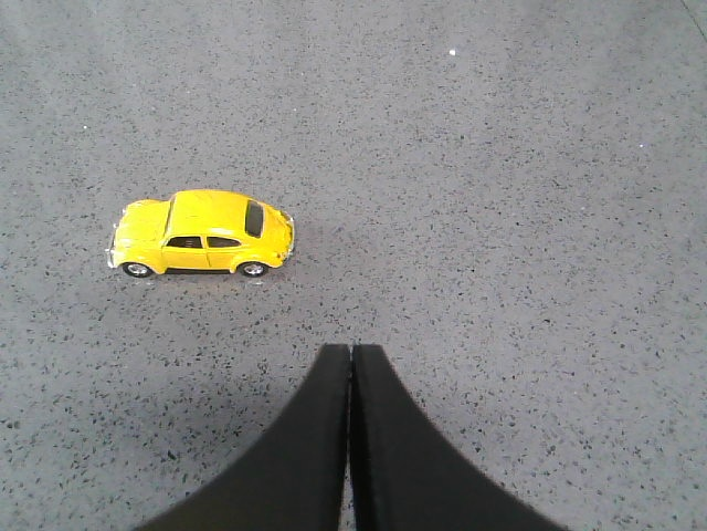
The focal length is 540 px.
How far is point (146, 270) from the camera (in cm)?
33.1
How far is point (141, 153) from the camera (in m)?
0.395
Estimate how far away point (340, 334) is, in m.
0.316
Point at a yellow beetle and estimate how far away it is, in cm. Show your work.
Position in the image: (202, 229)
Endpoints: (114, 233), (294, 232)
Apparent size = sqrt((294 - 114)**2 + (233 - 232)**2) = 180 px
Actual size ~ 10.6 cm
Depth = focal length * actual size / apparent size = 540 * 10.6 / 180 = 31.8 cm
